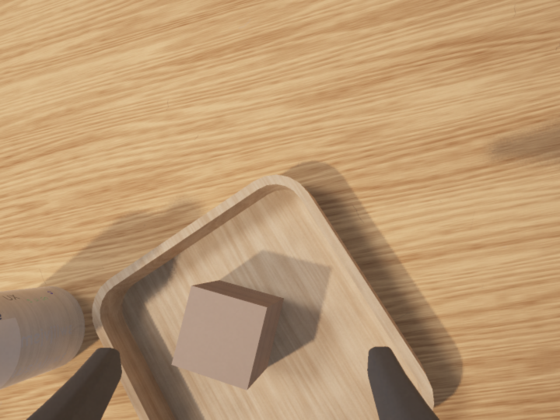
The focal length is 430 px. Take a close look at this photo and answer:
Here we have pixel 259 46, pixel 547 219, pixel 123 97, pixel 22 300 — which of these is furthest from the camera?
pixel 123 97

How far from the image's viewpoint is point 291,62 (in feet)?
1.022

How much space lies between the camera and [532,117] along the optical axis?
0.274 m

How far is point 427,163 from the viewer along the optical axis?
0.285 metres

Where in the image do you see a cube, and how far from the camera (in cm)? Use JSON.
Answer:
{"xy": [227, 332], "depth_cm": 25.1}

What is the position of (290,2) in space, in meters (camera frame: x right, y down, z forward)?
(0.008, -0.152, 0.316)

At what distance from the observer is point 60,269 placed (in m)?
0.336

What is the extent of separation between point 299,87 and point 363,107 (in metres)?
0.049

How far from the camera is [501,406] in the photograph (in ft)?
0.862

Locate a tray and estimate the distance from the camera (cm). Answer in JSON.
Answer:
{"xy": [270, 262], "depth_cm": 29.8}

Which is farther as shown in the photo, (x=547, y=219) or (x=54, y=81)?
(x=54, y=81)

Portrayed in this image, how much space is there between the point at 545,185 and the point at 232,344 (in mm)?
216

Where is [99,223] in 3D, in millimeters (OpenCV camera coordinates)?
(-139, 11, 333)

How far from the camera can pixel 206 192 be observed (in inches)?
12.45

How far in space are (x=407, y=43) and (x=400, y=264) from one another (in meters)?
0.151

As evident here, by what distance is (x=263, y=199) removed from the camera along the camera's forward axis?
0.303 m

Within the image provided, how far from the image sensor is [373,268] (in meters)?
0.286

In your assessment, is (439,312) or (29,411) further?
(29,411)

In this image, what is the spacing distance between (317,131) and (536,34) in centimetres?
15.3
